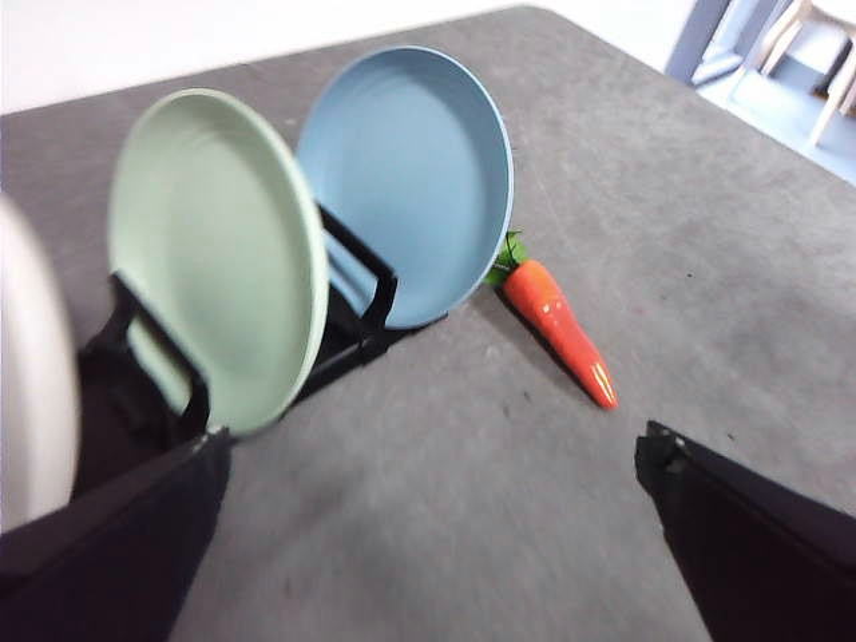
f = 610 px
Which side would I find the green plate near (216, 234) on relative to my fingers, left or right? left
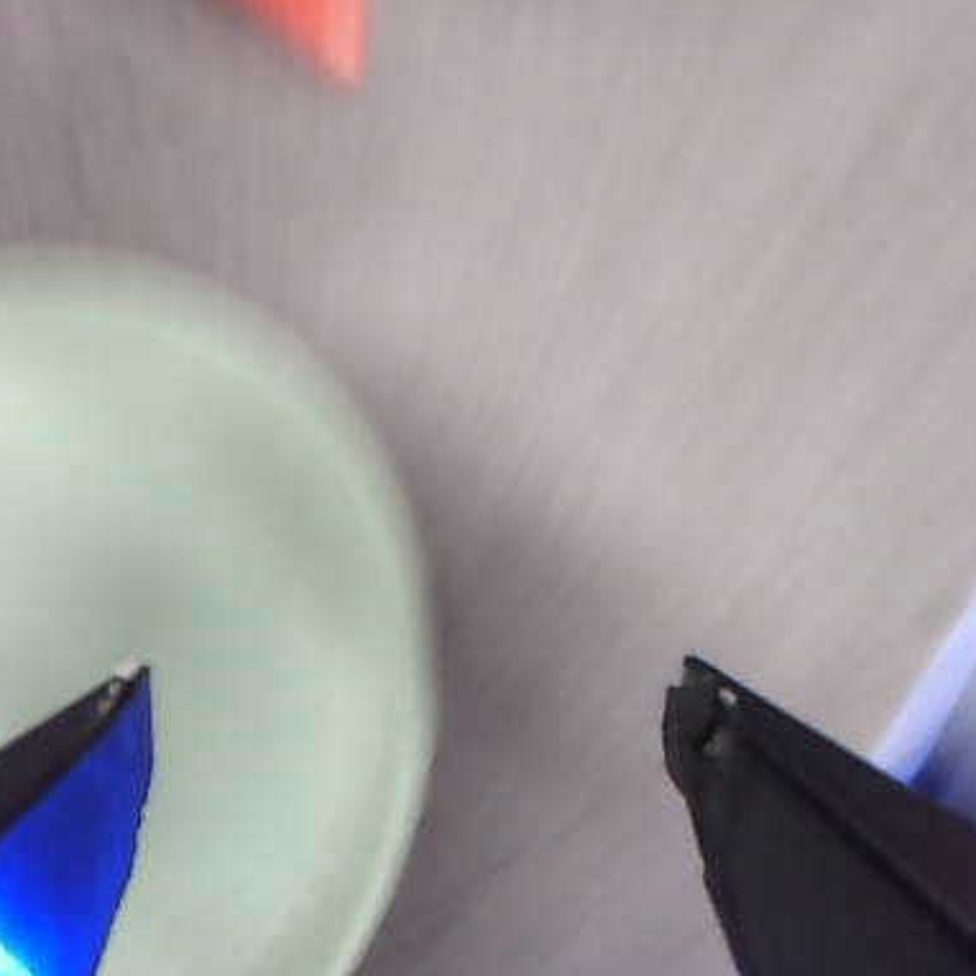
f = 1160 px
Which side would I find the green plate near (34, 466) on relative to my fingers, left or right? left
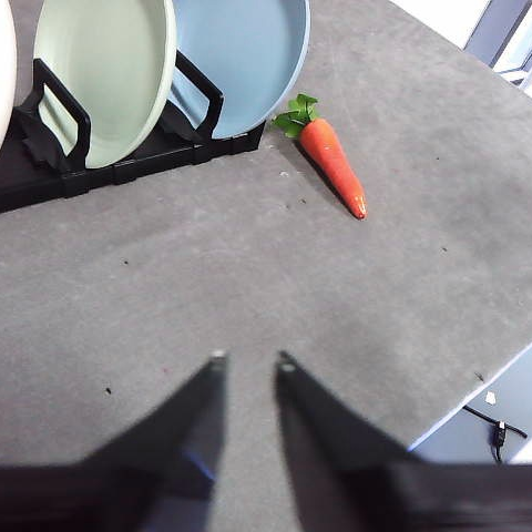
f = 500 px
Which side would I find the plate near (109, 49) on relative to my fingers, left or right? left
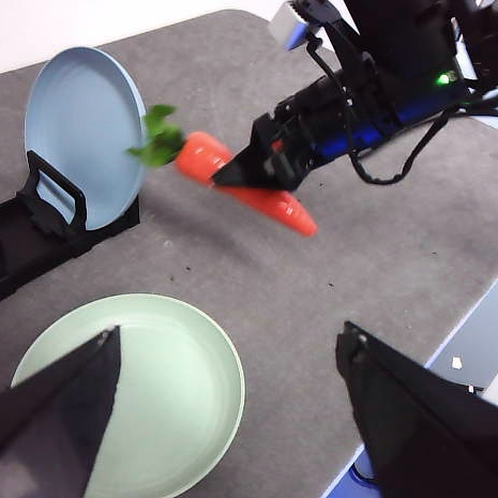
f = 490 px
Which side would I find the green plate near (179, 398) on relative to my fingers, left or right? left
